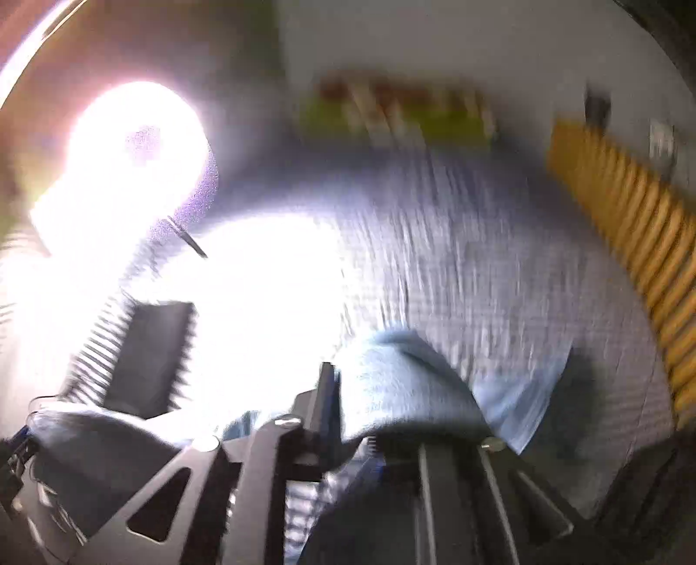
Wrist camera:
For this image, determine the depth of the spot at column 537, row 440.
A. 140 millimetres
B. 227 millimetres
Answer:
B
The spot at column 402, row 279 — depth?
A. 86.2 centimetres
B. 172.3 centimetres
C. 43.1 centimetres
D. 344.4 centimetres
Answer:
C
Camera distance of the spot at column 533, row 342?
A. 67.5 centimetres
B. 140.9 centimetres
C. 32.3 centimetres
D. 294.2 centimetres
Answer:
C
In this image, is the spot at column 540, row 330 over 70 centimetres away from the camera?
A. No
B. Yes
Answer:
A
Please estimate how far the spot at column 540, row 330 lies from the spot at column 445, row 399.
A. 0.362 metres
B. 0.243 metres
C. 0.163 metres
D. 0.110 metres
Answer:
A
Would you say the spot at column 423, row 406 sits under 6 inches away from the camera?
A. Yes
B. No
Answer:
A
